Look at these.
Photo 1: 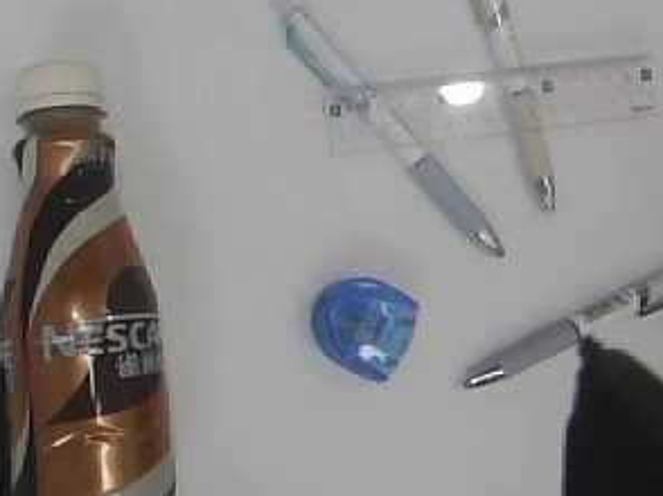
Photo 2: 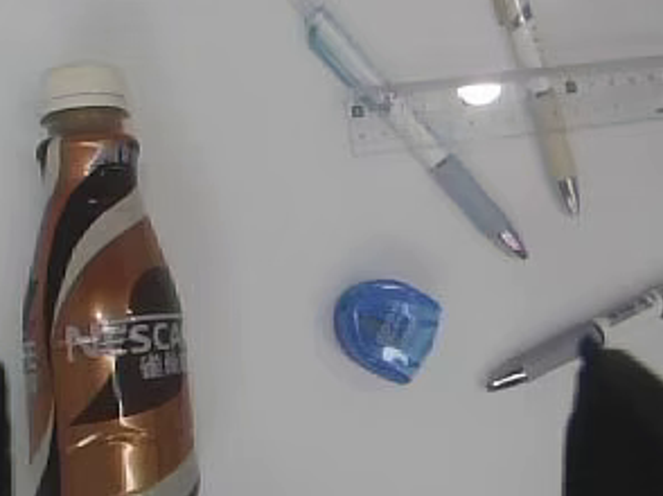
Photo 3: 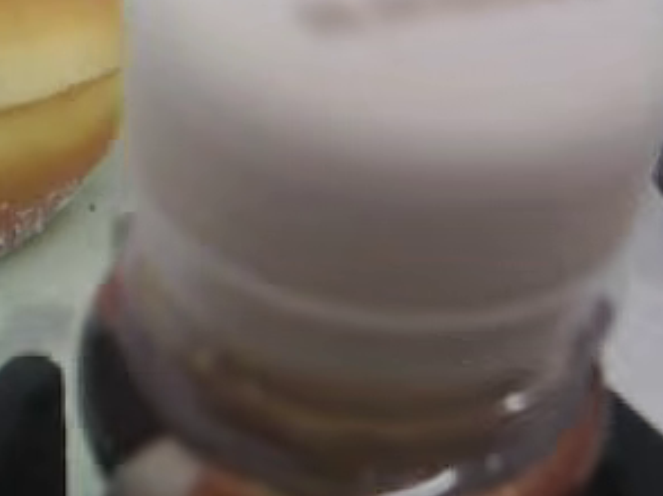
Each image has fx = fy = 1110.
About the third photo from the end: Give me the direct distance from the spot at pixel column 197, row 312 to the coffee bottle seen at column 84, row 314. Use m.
0.074

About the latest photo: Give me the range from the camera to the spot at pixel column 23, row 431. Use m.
0.101

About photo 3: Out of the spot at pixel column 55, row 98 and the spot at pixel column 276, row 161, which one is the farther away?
spot at pixel column 55, row 98

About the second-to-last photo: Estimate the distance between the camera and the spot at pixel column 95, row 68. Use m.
0.398

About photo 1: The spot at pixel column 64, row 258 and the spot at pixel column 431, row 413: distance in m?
0.173

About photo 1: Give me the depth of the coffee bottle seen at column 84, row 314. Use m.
0.377

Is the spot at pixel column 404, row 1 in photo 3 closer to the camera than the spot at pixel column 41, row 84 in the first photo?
yes

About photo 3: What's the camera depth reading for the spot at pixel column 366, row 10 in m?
0.060

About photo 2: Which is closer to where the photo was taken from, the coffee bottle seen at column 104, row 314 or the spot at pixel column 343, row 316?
coffee bottle seen at column 104, row 314

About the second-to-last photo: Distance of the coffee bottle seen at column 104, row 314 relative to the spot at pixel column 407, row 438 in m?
0.148

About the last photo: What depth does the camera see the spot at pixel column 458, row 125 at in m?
0.056

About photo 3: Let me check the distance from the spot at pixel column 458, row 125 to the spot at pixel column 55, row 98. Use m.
0.203

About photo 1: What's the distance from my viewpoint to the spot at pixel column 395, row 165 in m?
0.476

